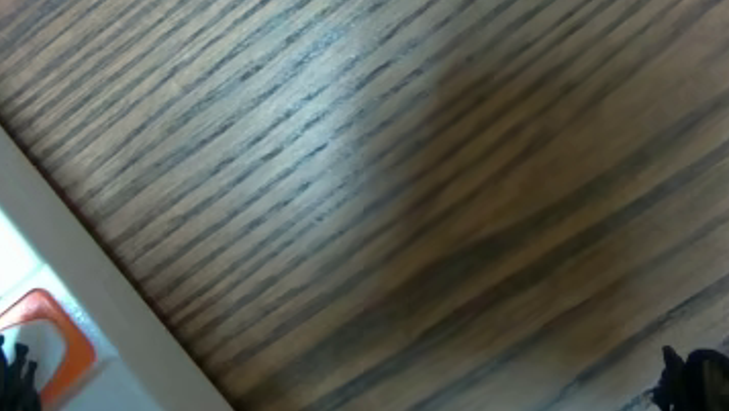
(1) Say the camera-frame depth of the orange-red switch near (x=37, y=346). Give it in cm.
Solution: The depth is 11.0 cm.
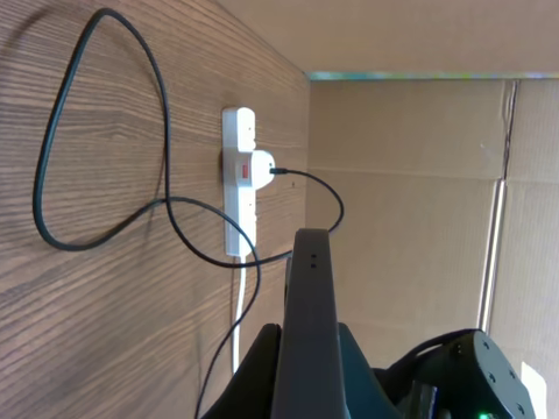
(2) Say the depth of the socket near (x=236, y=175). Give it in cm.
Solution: The depth is 49.6 cm.
